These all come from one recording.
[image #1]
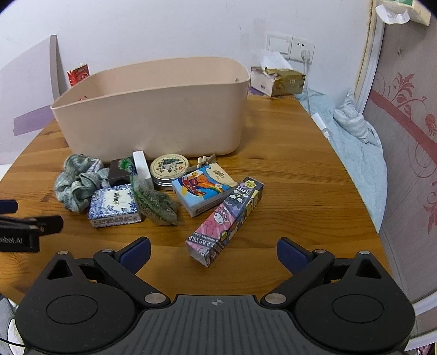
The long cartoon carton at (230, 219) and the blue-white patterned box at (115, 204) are 12.8 centimeters apart.
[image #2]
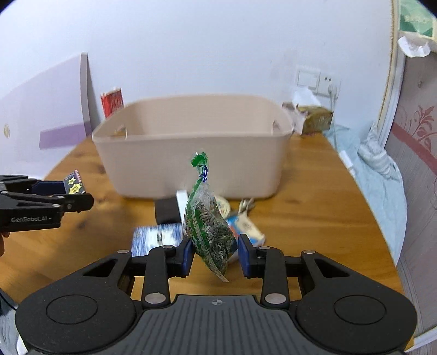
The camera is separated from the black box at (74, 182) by 19.0 centimeters.
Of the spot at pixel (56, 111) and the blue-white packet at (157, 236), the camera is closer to the blue-white packet at (157, 236).
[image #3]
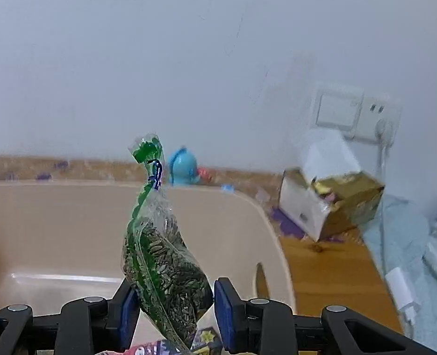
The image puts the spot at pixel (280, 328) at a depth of 8.0 centimeters.
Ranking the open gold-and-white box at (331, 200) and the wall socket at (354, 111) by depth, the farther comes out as the wall socket.
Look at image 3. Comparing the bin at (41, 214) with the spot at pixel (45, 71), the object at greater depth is the spot at pixel (45, 71).
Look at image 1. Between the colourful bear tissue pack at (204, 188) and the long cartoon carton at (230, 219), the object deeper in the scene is the colourful bear tissue pack.
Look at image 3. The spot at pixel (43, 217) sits 31.7 centimeters from the camera.
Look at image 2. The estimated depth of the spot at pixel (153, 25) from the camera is 49.4 centimeters.
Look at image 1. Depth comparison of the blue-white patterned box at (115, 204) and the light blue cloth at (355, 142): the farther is the light blue cloth.
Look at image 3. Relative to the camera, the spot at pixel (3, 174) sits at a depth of 54.8 centimeters.
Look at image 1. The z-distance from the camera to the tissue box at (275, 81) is 45.6 centimeters.
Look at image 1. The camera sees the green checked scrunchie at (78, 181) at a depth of 21.2 centimeters.
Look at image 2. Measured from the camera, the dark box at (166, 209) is 26.2 centimeters away.
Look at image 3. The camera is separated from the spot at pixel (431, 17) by 49.4 centimeters.
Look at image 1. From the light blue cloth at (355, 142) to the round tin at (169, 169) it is 53.8 centimeters.
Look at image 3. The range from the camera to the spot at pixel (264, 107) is 58.5 centimeters.
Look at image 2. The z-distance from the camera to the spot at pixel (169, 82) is 63.7 centimeters.
